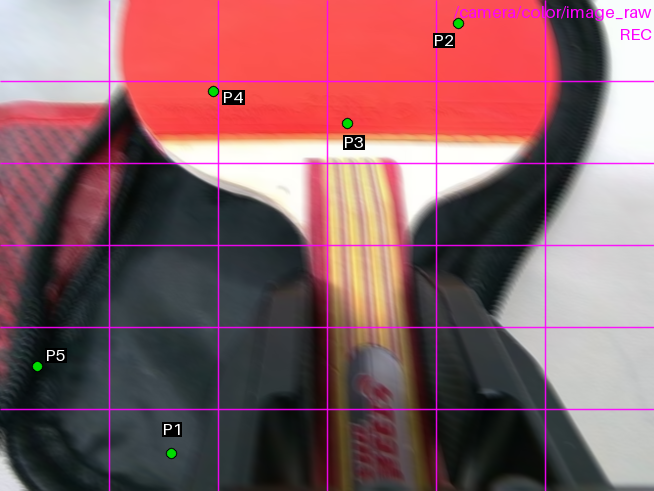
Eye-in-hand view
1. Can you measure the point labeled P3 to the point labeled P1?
10.4 centimetres
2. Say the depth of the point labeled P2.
12.5 centimetres
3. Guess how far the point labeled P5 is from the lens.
11.6 centimetres
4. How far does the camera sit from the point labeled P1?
11.1 centimetres
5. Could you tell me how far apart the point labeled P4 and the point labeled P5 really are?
9.4 centimetres
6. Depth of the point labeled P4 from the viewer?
11.4 centimetres
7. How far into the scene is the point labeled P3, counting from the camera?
11.4 centimetres
